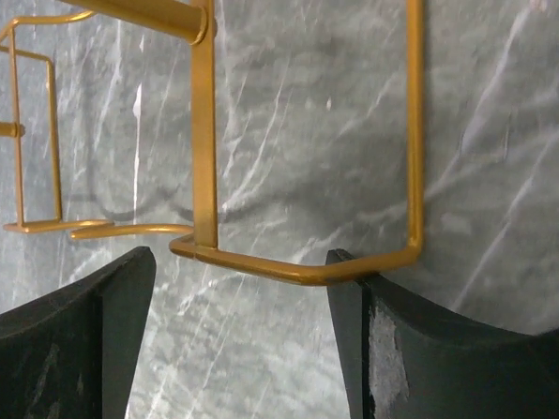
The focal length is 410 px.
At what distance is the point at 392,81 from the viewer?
135 mm

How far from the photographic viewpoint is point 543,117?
10.7 centimetres

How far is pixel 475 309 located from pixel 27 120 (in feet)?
1.501

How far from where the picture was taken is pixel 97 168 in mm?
300

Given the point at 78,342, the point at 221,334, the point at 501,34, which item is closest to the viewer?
the point at 78,342

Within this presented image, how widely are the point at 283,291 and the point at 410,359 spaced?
10.5 centimetres

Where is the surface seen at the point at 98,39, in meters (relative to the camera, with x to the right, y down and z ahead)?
(-0.131, -0.123, 0.285)

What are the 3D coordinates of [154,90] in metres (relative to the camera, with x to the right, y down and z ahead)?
(-0.074, -0.071, 0.236)

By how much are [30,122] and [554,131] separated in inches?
17.95

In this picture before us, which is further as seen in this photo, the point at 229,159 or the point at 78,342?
the point at 229,159

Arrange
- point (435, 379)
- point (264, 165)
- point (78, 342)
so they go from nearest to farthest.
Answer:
point (435, 379) → point (78, 342) → point (264, 165)

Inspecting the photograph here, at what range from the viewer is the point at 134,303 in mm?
122

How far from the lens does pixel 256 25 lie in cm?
17.5

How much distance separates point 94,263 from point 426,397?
30.2cm

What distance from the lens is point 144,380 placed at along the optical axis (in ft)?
0.873

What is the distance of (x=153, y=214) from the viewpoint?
0.246 metres

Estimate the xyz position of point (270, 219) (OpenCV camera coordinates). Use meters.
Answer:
(-0.004, 0.004, 0.176)

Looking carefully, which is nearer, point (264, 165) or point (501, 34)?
point (501, 34)

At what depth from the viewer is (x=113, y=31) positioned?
0.877 ft

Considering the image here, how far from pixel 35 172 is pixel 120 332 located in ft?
1.231

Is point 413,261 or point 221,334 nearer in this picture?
point 413,261

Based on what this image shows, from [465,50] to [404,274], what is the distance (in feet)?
0.230

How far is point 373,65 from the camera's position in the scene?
0.455ft
